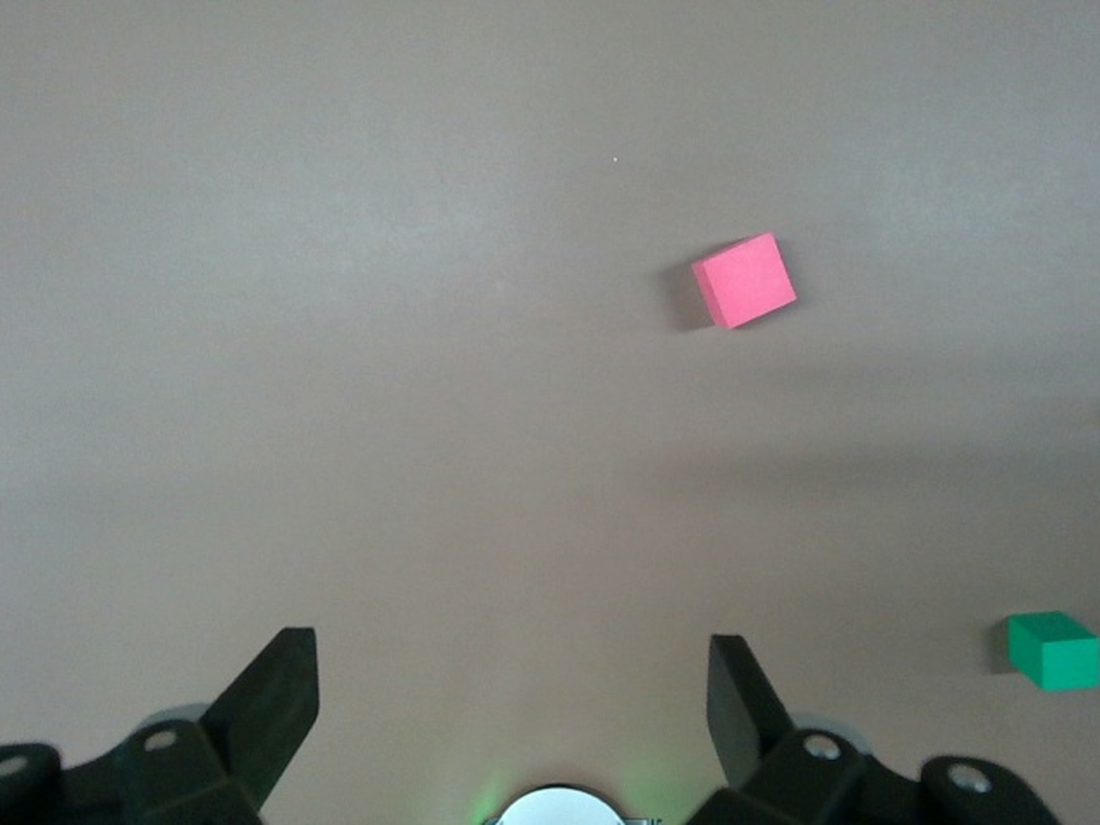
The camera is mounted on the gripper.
For my lab report, what is the width of the pink block? Measure in inches. Just the number.
=> 2.6
For this image, determine the depth of the pink block. Measure in inches. Just the number.
=> 21.1
